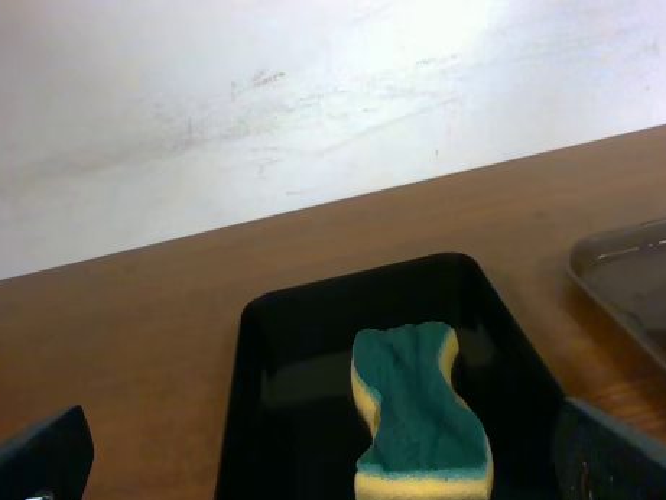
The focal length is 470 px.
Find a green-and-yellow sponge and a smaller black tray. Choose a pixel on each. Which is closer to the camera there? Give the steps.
Green-and-yellow sponge: pixel (425, 468), depth: about 23.0 cm
Smaller black tray: pixel (296, 435), depth: about 30.9 cm
Depths: 23.0 < 30.9
Closer: green-and-yellow sponge
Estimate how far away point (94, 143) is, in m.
0.577
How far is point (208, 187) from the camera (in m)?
0.611
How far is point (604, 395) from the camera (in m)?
0.282
